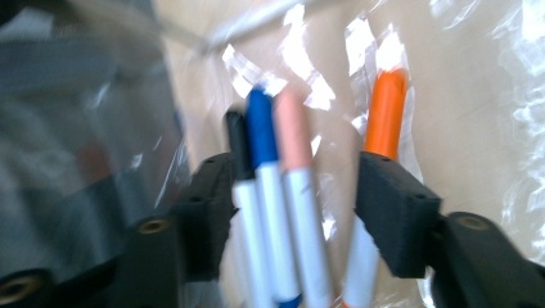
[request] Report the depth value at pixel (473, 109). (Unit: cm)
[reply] 13.9 centimetres
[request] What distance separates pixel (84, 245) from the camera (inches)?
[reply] 8.2 inches
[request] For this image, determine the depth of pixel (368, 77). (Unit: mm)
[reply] 155 millimetres
